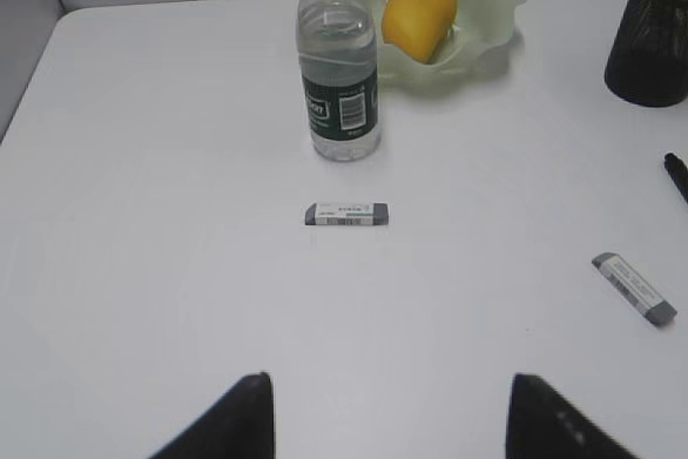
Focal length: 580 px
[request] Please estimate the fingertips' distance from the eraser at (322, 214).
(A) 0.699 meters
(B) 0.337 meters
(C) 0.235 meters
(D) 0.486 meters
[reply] (B)
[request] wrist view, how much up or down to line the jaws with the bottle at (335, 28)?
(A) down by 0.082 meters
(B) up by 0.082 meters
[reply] (B)
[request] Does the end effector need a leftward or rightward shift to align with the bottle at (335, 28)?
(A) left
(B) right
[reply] (A)
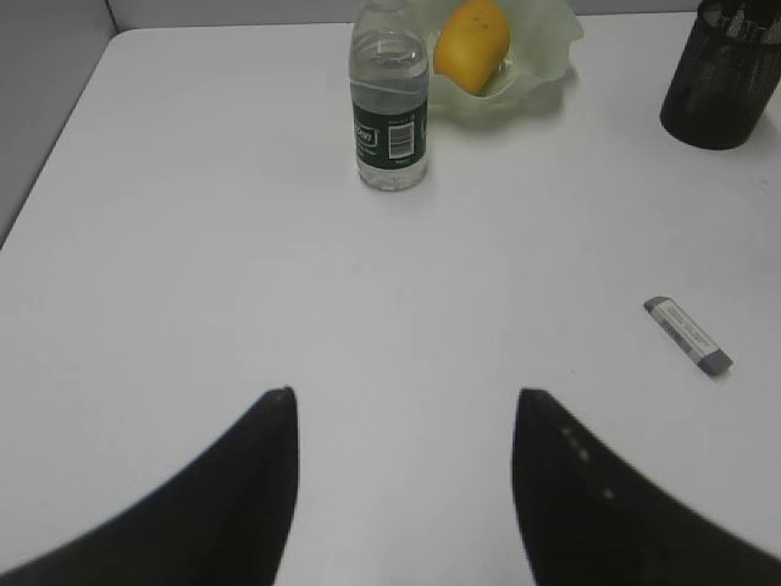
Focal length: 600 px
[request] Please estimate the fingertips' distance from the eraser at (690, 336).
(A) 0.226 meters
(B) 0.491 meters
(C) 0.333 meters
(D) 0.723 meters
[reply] (C)
